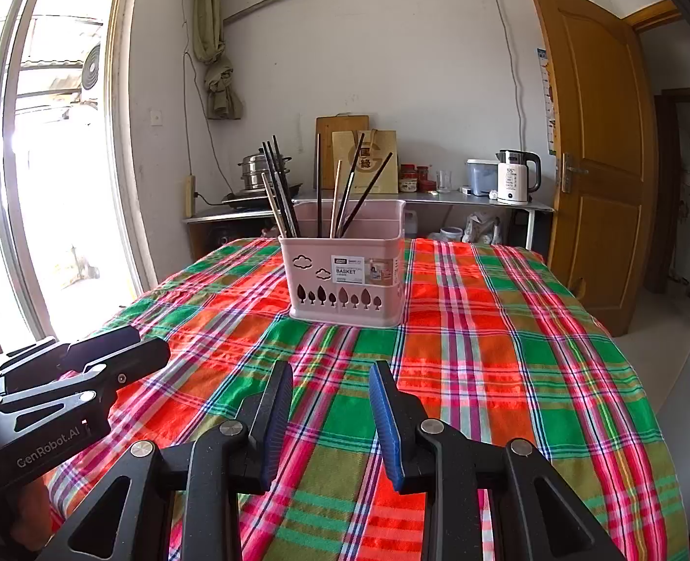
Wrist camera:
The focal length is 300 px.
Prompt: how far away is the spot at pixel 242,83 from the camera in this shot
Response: 1561 millimeters.

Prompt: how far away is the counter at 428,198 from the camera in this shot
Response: 1254 millimeters.

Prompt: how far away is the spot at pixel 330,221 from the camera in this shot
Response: 380 millimeters.

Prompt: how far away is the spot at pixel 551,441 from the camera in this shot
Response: 177 millimeters.

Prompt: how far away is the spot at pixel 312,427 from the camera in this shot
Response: 226 millimeters.

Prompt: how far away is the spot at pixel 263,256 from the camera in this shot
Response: 647 millimeters.

